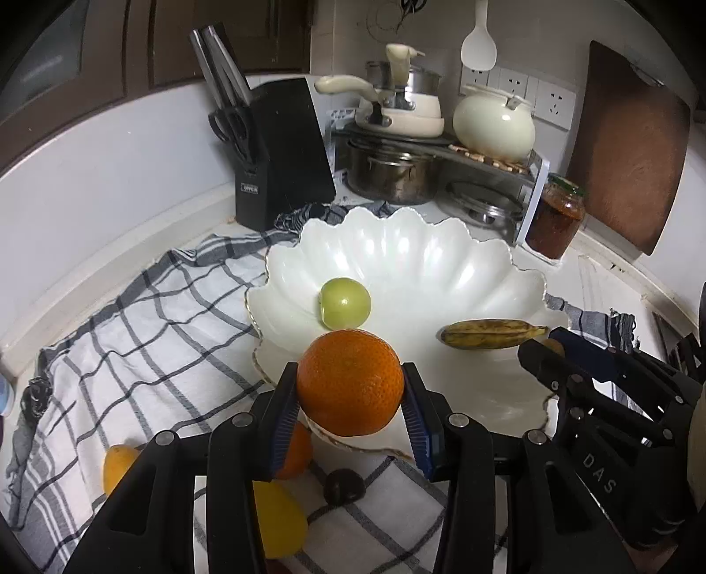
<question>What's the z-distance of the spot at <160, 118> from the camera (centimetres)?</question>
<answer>24.5 cm</answer>
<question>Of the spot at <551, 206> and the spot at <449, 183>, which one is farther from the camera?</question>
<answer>The spot at <449, 183></answer>
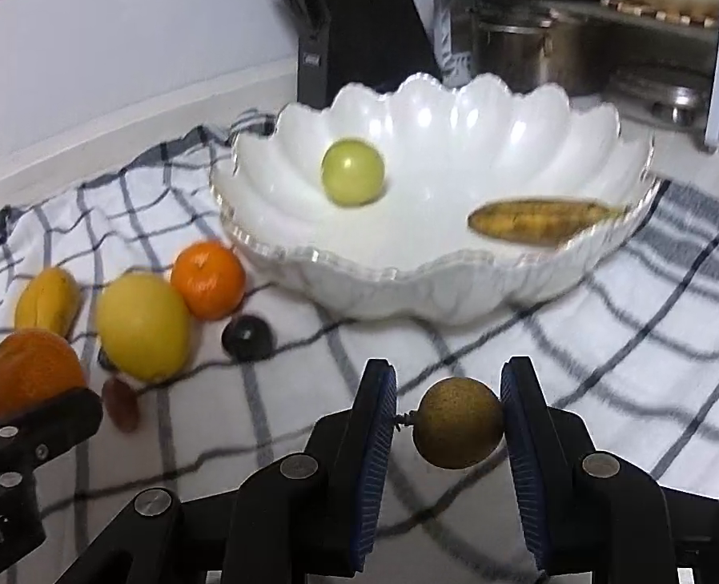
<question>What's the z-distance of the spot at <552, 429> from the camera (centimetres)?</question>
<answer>8.4 cm</answer>
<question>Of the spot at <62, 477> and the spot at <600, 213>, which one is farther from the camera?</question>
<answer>The spot at <600, 213></answer>
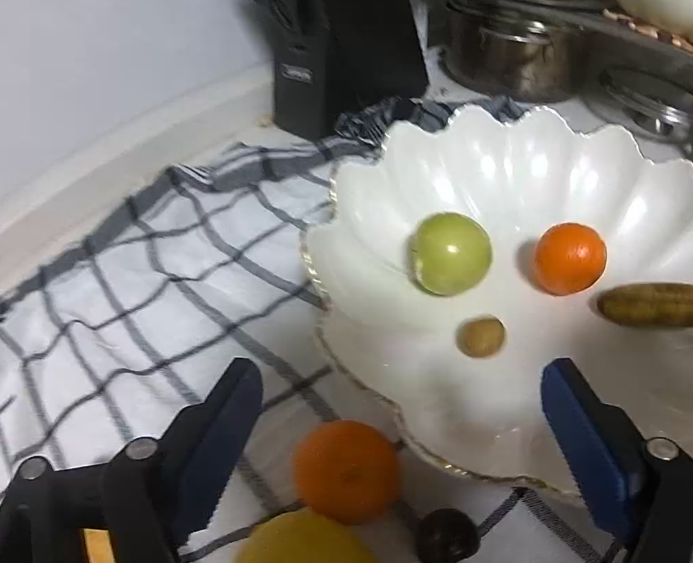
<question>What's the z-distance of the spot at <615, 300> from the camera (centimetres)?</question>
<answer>21.3 cm</answer>
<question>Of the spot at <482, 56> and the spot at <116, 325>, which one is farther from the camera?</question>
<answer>The spot at <482, 56></answer>
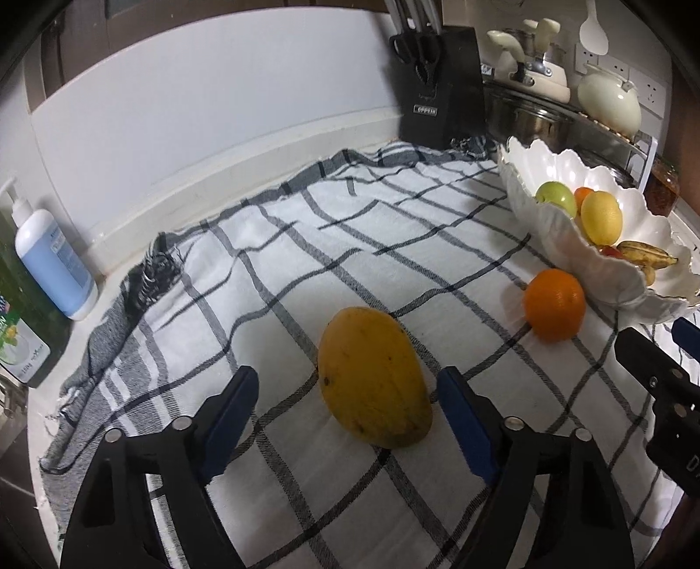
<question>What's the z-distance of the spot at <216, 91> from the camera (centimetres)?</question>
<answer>22.0 cm</answer>
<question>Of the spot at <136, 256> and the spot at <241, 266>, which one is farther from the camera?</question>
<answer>The spot at <136, 256></answer>
